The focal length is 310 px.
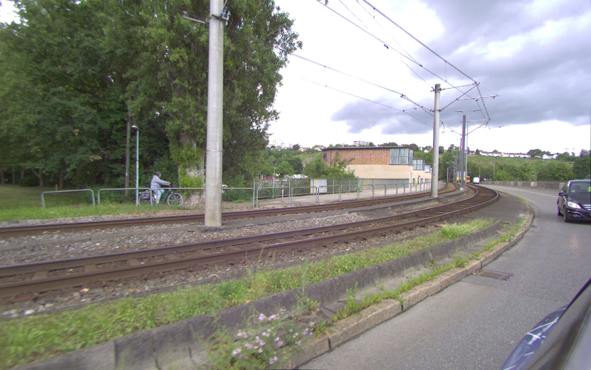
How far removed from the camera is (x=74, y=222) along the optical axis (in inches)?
365

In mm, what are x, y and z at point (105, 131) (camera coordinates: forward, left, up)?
(18053, 10986, 2820)

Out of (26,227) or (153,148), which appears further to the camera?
(153,148)

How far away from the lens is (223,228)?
26.0 feet

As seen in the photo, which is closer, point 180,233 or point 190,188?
point 180,233

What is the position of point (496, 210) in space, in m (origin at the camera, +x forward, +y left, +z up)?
(12.82, -8.61, -1.17)

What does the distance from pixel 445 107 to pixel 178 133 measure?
51.4 feet

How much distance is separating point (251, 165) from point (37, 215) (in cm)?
2291

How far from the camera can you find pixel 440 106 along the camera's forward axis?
61.8 feet

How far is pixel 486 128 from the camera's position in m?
33.1

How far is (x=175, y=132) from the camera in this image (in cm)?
1543

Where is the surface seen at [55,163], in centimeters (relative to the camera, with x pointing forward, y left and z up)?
(1674, 1294, 97)

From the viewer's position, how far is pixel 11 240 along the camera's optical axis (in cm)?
637

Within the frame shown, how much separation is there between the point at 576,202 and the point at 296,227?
10.6 meters

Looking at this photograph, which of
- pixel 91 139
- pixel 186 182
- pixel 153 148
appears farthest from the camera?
pixel 153 148

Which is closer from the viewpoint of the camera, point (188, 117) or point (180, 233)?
point (180, 233)

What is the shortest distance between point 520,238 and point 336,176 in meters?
17.7

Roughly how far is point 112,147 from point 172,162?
13.0 ft

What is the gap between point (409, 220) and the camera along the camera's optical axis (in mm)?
10476

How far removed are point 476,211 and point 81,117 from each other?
1926 cm

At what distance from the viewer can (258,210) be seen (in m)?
12.7

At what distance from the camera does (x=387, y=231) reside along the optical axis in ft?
24.8

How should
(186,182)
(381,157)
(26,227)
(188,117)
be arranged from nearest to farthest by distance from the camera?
1. (26,227)
2. (188,117)
3. (186,182)
4. (381,157)
